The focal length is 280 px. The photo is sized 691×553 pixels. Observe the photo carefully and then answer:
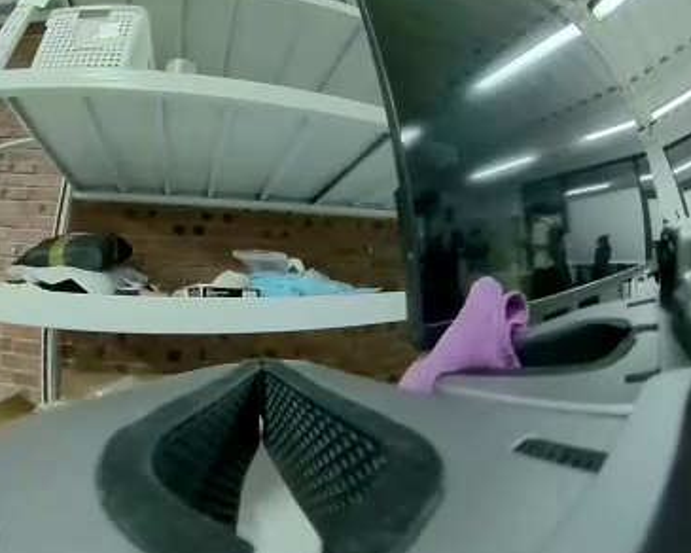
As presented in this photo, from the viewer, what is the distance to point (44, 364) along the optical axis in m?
0.60

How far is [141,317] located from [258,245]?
0.79 meters

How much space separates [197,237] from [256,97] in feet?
2.19

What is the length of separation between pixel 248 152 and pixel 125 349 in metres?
0.79

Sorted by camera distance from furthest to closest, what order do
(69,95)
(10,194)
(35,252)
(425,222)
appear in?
(10,194)
(35,252)
(69,95)
(425,222)

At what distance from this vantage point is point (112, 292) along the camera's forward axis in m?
0.53

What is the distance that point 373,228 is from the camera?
1.39 metres

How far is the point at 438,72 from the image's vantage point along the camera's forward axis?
197 millimetres

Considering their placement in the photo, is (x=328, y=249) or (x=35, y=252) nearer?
(x=35, y=252)

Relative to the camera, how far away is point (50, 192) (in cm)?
65.9

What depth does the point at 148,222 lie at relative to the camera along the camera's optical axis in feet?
2.81

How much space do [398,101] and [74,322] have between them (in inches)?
17.40

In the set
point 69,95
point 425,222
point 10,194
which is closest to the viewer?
point 425,222

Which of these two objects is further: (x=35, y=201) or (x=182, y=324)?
(x=35, y=201)

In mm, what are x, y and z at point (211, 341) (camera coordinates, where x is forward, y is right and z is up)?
(965, -470, -253)

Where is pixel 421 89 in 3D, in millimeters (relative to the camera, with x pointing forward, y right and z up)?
(187, 63, 131)

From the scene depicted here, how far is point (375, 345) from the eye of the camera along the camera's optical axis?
1.35 meters

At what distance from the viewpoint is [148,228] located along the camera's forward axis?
0.86 m

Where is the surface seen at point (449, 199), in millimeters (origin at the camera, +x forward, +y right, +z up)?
(191, 71, 48)

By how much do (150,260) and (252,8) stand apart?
35.39 inches

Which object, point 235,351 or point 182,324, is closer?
point 182,324

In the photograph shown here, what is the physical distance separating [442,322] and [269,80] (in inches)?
42.10

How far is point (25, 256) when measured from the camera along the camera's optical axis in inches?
15.96
